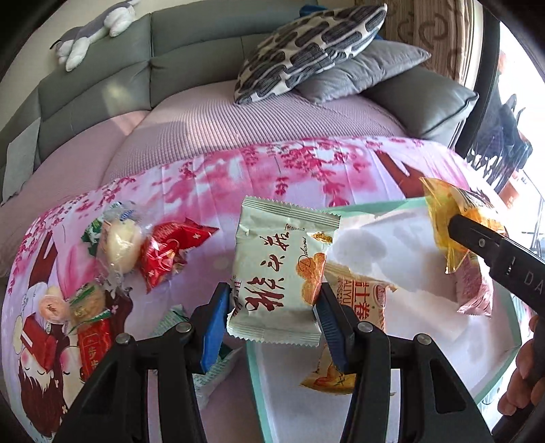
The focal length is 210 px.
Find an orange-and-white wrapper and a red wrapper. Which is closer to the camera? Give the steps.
Orange-and-white wrapper: at (282, 240), depth ≈ 12.0 cm
Red wrapper: at (165, 249), depth ≈ 16.0 cm
Comparison: 12.0 < 16.0
Closer to the camera: orange-and-white wrapper
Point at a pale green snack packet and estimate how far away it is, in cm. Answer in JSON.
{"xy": [216, 371], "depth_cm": 12.4}
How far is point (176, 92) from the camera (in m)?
0.626
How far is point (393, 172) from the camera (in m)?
0.268
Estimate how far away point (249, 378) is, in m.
0.132
